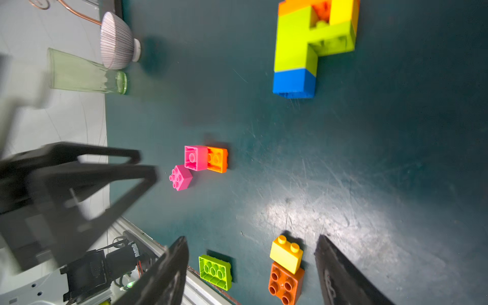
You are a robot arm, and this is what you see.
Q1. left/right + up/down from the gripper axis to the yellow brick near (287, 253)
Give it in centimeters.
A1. 4.1 to the right, 9.3 down

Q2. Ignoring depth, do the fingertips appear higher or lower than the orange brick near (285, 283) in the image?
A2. Higher.

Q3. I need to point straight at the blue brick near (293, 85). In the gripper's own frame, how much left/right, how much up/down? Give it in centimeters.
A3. 4.0 to the right, 6.6 up

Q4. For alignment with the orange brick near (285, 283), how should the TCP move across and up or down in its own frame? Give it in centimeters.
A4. 3.8 to the right, 11.5 down

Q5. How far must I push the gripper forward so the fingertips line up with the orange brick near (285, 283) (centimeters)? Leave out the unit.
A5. 4.2

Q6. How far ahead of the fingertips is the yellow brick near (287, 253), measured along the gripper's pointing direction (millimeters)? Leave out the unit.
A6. 59

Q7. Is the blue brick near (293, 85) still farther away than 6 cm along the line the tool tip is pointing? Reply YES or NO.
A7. YES.

